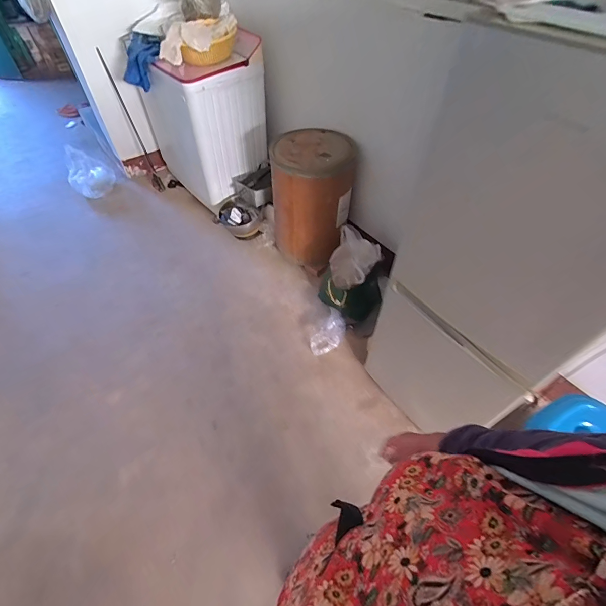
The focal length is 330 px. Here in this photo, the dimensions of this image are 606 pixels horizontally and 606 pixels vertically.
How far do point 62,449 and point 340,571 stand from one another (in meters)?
1.666

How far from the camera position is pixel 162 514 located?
125.7 cm

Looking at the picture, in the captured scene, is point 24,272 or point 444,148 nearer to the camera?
point 444,148

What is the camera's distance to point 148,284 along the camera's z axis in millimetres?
1984

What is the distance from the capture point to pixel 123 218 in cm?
242.6

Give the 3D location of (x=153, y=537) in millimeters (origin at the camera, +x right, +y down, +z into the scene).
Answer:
(-547, 857, 1209)

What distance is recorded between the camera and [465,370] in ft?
3.301

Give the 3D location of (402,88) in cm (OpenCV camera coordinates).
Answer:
(29.6, -63.5, 98.2)

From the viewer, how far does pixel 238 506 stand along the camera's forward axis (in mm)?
1247

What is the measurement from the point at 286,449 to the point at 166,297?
3.644ft

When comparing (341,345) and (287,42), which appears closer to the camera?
(341,345)

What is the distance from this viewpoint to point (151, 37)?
202.0 cm

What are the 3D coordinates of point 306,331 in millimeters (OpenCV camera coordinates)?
(20, 155, 1779)

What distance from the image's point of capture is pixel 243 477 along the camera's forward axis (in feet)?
4.308

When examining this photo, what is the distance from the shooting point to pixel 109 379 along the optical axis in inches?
66.56

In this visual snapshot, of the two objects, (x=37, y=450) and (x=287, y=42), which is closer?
(x=37, y=450)

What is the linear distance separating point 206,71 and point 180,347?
59.55 inches

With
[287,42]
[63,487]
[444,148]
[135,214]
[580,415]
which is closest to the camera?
[444,148]

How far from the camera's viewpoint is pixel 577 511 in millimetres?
201

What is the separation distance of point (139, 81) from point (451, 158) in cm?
210.2

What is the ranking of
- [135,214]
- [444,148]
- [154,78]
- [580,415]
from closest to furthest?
[444,148] → [580,415] → [154,78] → [135,214]

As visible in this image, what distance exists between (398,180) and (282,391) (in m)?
1.090

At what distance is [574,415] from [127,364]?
6.434 feet
